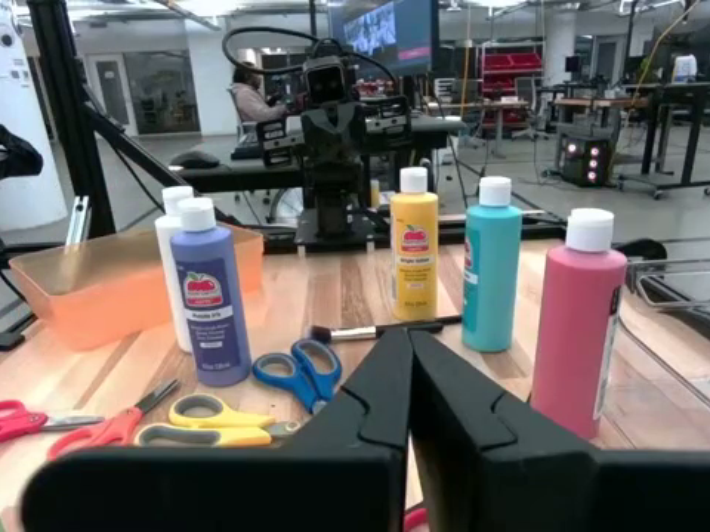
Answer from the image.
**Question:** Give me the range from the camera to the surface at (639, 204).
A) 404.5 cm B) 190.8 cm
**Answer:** A)

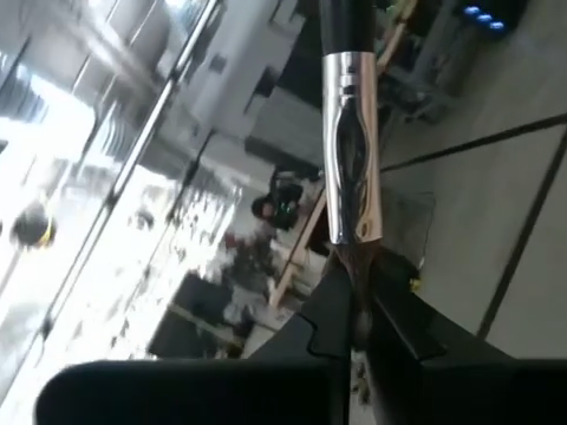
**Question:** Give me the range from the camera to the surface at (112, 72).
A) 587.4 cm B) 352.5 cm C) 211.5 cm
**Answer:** B)

